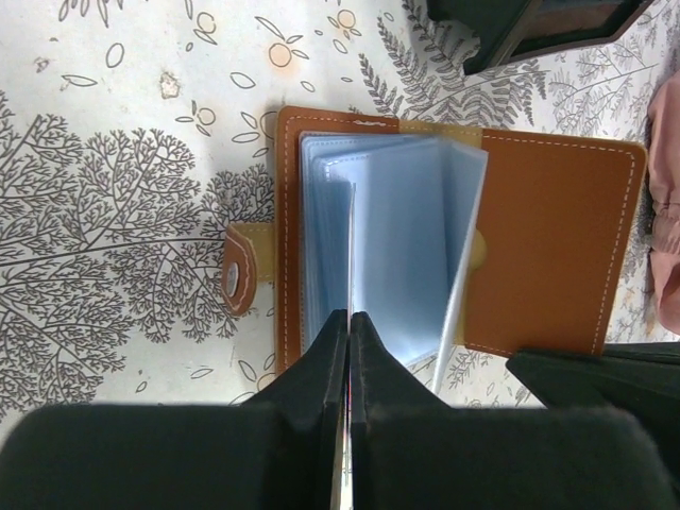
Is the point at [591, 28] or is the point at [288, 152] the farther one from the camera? The point at [591, 28].
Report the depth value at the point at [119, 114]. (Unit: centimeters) 13.4 cm.
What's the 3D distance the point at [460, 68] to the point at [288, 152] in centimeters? 10.7 cm.
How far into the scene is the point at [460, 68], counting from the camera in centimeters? 21.4 cm.
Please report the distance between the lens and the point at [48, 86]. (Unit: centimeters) 12.3 cm.
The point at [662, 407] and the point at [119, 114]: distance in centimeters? 21.1 cm.
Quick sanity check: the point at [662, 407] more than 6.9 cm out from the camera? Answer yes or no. Yes.
